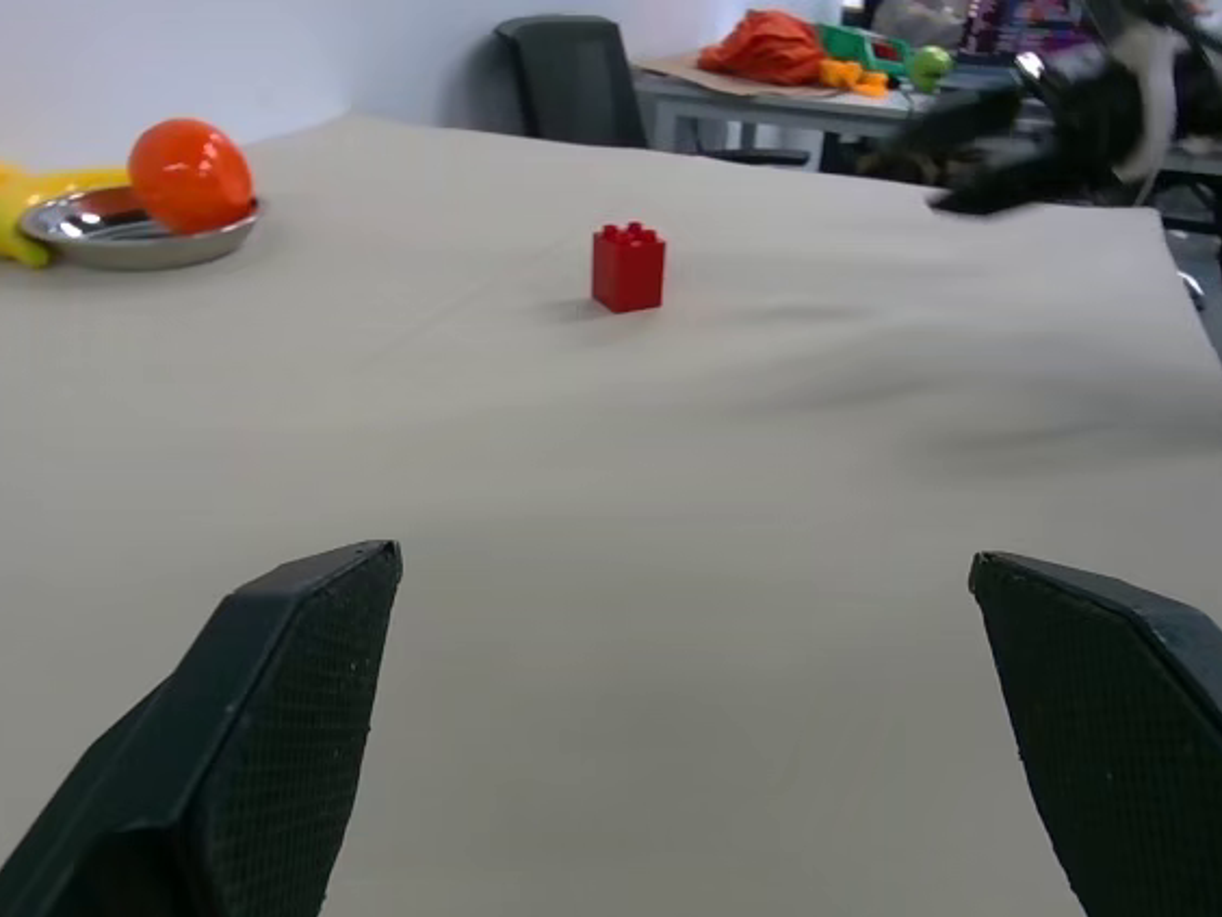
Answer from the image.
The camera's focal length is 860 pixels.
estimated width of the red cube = 4cm
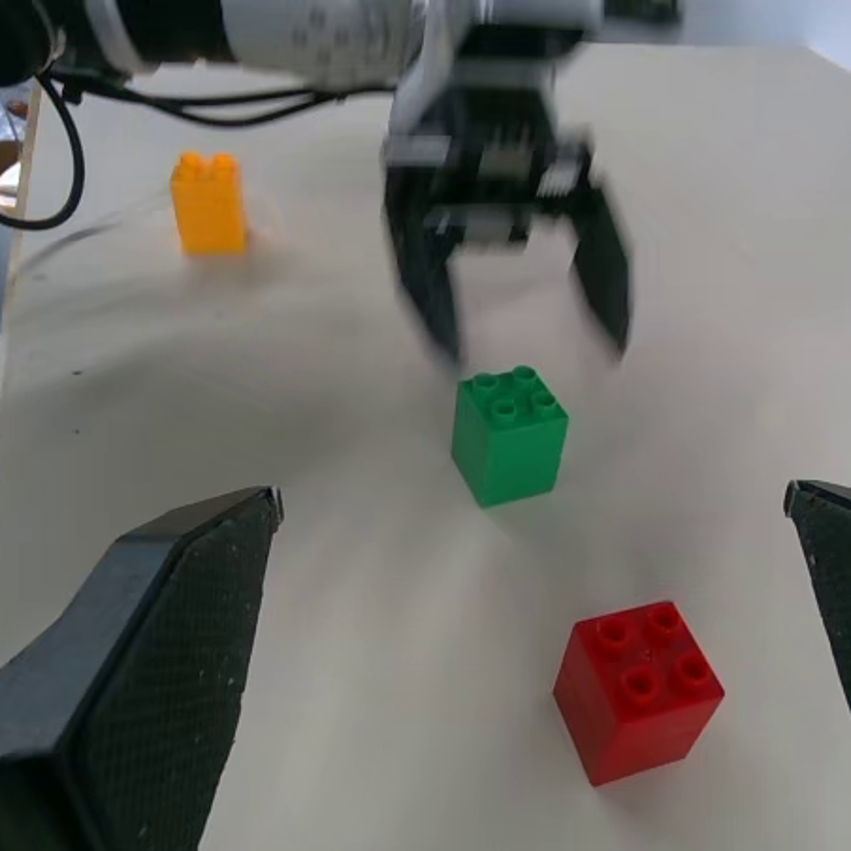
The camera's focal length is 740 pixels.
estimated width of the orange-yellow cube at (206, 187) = 3cm
